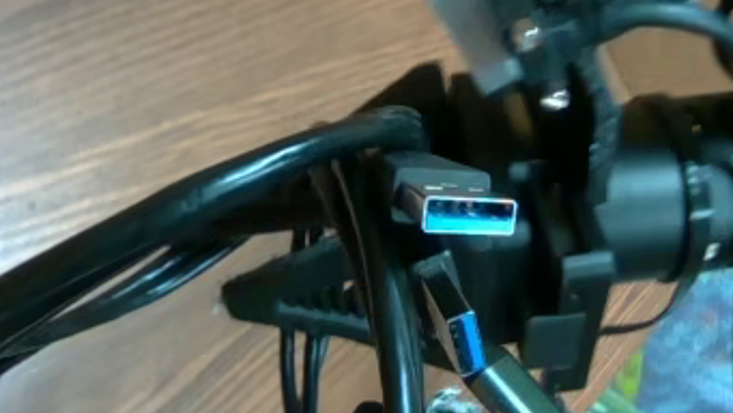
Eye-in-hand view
1. What distance is the spot at (703, 173) from the camera at (inches)?
7.5 inches.
2. Looking at this photo, is the spot at (261, 7) farther from the camera than the spot at (226, 411)?
Yes.
3. Could you estimate how far the spot at (213, 409) is from the camera (inches)?
19.9 inches.
4. At what distance from the camera does the spot at (63, 164) appear (inches)?
19.4 inches.
5. Is the camera more than 6 inches away from the spot at (439, 104)?
Yes.
6. distance camera the spot at (605, 355)
[inches]
29.9 inches.
